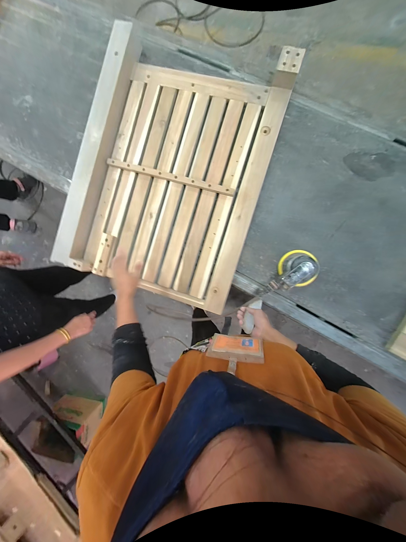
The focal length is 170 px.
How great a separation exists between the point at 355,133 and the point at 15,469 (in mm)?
1964

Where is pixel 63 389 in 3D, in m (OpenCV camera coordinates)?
(-1.226, 1.037, 1.516)

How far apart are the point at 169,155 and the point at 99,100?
0.303 meters

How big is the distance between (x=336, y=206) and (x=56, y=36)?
4.263 feet

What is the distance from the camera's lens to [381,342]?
57.5cm

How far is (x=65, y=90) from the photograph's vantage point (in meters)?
0.700

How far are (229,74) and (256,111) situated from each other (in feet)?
0.621

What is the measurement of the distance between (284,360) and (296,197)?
1.750 ft

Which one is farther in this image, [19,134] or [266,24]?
[266,24]

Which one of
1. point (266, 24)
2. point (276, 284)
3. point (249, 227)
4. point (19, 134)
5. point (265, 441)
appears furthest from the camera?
point (266, 24)

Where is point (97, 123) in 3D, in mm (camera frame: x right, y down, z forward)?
(-373, -520, 609)

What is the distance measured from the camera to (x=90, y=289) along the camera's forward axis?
4.914 feet

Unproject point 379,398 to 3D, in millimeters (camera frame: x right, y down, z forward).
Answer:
(292, 210, 285)

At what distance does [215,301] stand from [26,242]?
1910 millimetres

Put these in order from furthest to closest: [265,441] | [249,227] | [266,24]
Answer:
1. [266,24]
2. [249,227]
3. [265,441]

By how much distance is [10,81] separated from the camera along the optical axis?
729mm

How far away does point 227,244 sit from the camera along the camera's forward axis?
1.949ft

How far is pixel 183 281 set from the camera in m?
0.615

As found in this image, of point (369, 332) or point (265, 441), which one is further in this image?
point (369, 332)

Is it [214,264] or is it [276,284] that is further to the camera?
[214,264]

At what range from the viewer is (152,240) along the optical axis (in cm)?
62.9

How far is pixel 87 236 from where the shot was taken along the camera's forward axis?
656 mm

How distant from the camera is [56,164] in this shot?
70.2 centimetres
